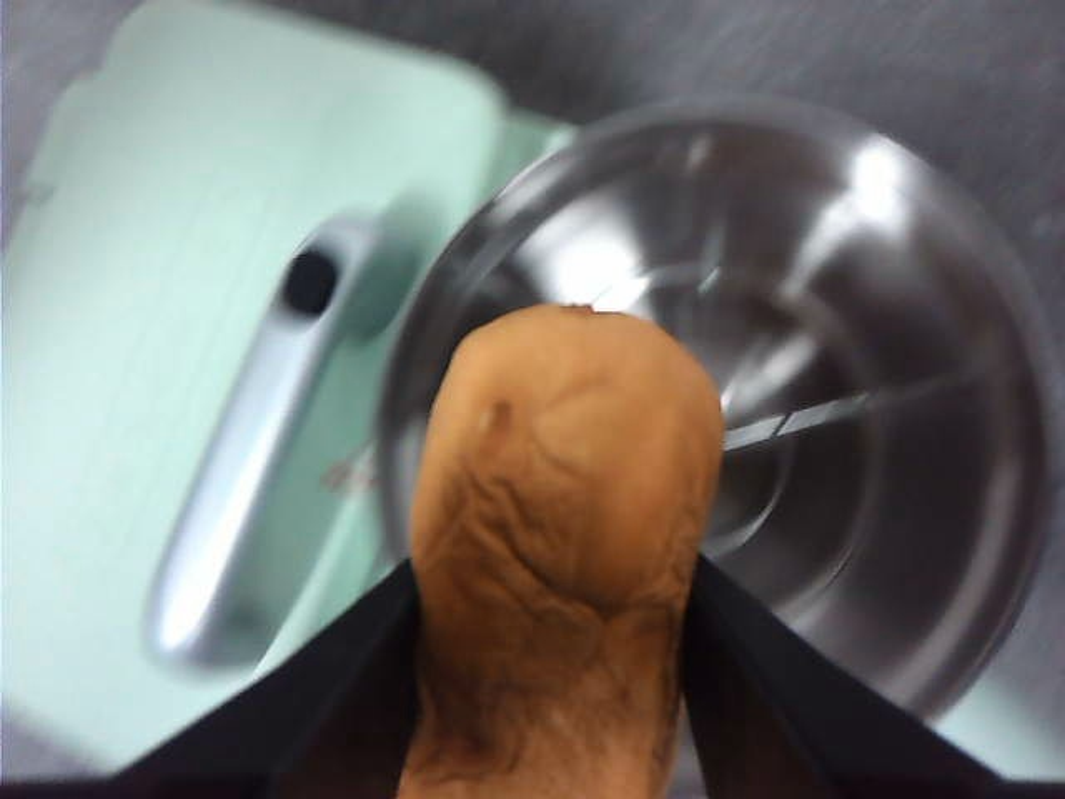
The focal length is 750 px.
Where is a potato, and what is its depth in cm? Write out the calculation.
Position in the image: (564, 533)
Edges: (409, 539), (690, 584)
Apparent size = √((690 - 409)² + (584 - 539)²) = 285 px
Real size ≈ 3.9 cm
Distance = focal length × real size / apparent size = 750 × 3.9 / 285 = 10.3 cm
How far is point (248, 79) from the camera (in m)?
0.263
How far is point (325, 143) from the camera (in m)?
0.252
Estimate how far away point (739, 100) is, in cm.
32.0
